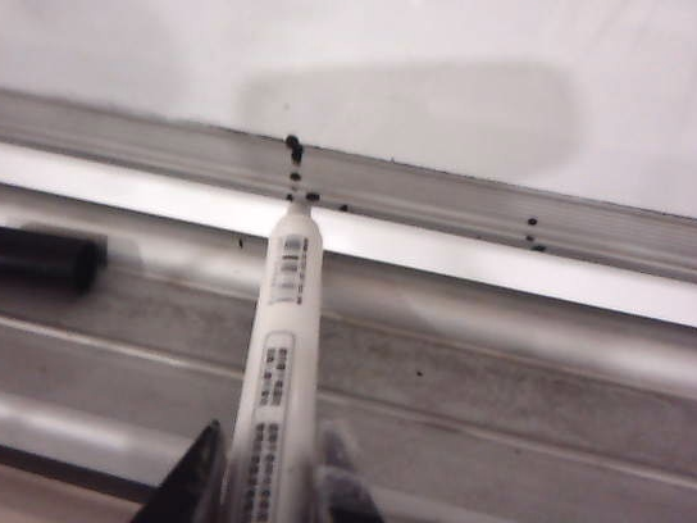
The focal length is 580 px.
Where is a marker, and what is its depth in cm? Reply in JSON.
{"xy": [285, 345], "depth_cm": 12.1}
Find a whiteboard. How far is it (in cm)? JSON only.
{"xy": [415, 12], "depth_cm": 12.4}
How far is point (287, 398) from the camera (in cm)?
11.2
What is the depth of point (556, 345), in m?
0.154
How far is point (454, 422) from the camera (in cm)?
13.8
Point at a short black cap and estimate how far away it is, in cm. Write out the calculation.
Pixel: (28, 258)
Edges: (27, 287), (35, 229)
Apparent size = √((35 - 27)² + (287 - 229)²) = 59 px
Physical size ≈ 1.6 cm
Distance from the camera = focal length · physical size / apparent size = 580 · 1.6 / 59 = 15.7 cm
